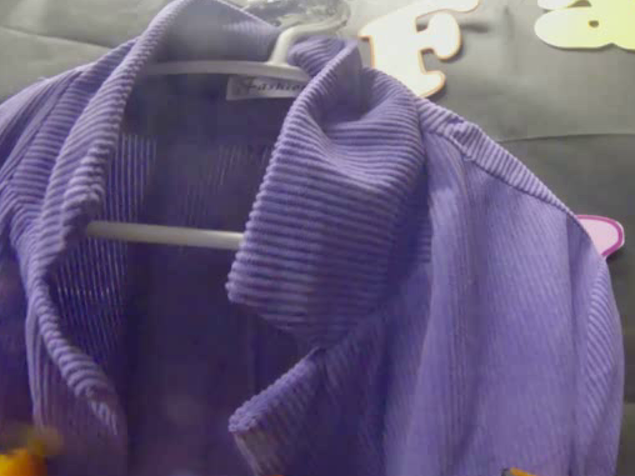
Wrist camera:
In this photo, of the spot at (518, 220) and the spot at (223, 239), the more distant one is the spot at (518, 220).
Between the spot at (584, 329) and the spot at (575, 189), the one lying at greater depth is the spot at (575, 189).
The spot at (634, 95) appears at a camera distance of 0.400 m.
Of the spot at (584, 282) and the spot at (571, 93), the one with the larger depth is the spot at (571, 93).
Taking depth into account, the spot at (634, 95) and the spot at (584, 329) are 0.483 m apart.
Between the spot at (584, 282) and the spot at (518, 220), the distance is 0.058 m.
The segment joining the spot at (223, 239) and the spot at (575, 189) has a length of 0.450 m.
